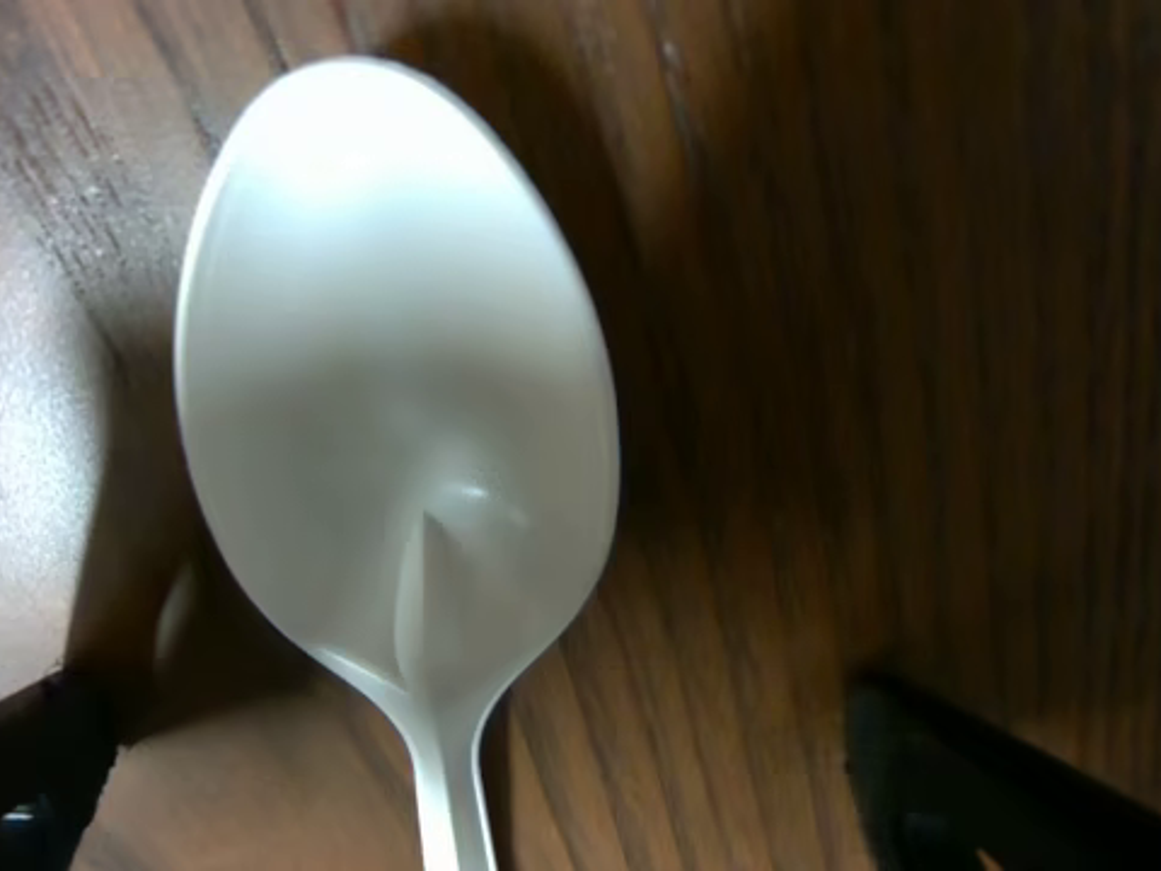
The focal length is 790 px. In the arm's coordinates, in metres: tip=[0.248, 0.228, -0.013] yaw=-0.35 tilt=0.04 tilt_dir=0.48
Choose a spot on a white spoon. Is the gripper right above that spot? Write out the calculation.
White spoon: pixel (400, 412)
Going straight down, the gripper lands at: (460, 714)
Gap right in the image ≈ -0.006 m
Gap up in the image ≈ 0.043 m
Image right, in the arm's axes = (cos(yaw), sin(yaw)) = (cos(-0.35), sin(-0.35)) = (0.939, -0.343)
Image up, in the arm's axes = (-sin(yaw), cos(yaw)) = (0.343, 0.939)
Move = gap right × image right + gap up × image up = -0.006 × (0.939, -0.343) + 0.043 × (0.343, 0.939) = (0.009, 0.042) m
Target = tip + move = (0.248, 0.228) + (0.009, 0.042) = (0.257, 0.270) m
Distance to move = √(0.009² + 0.042²) = 0.043 m
Lined up (within 0.02 m)? 0.043 ≥ 0.02, so no
